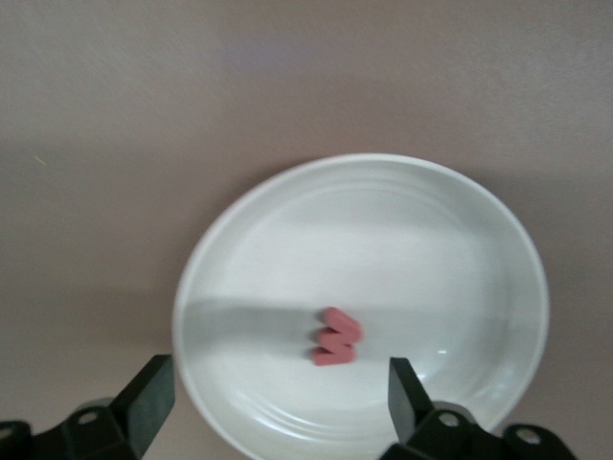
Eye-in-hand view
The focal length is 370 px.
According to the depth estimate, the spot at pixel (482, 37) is 18.0 centimeters from the camera.
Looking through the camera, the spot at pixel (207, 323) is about 20.6 centimeters away.
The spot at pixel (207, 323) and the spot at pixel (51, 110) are 13.4 centimeters apart.
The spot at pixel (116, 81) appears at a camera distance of 18.0 centimeters.
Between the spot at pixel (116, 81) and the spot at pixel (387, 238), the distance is 15.8 centimeters.
